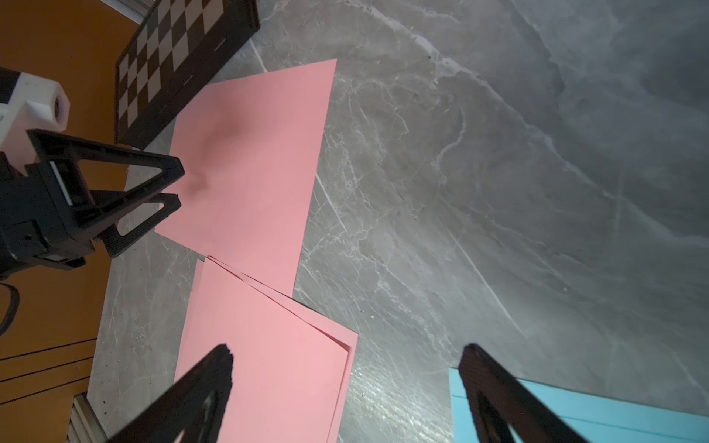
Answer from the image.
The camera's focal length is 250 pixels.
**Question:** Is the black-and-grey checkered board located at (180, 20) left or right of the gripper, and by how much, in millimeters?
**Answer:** Left by 223 millimeters.

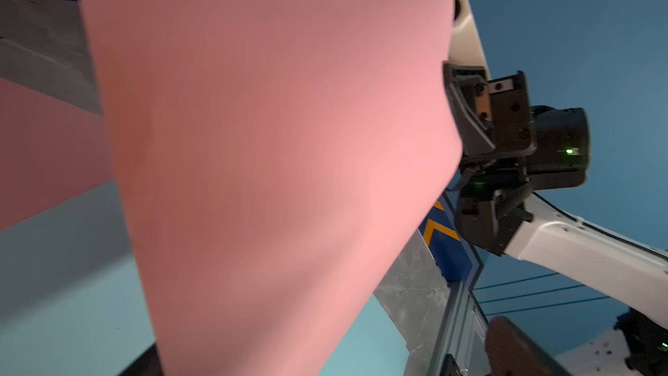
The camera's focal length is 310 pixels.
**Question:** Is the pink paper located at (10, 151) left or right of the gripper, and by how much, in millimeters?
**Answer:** Left by 292 millimeters.

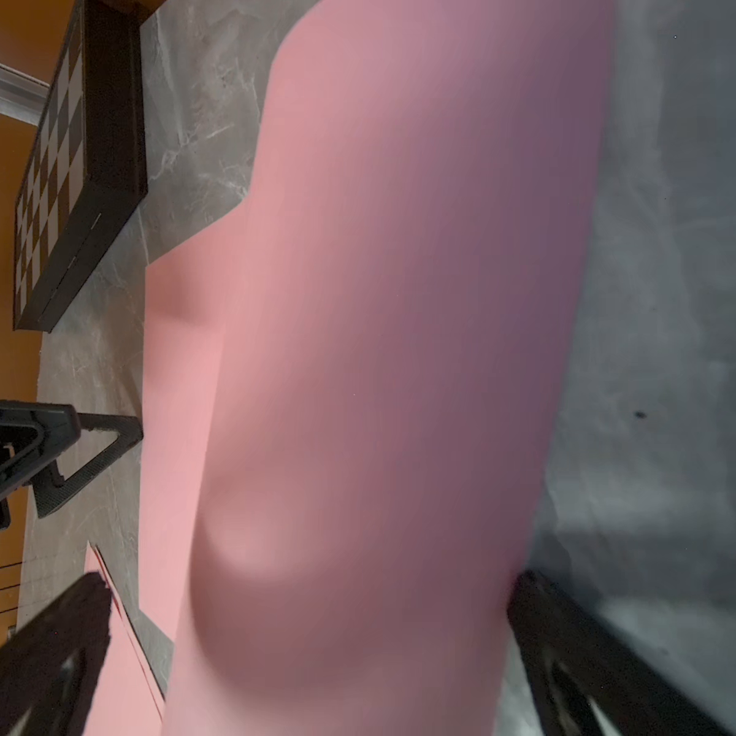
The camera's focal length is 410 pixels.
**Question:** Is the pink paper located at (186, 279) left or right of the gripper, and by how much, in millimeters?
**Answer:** Left by 74 millimeters.

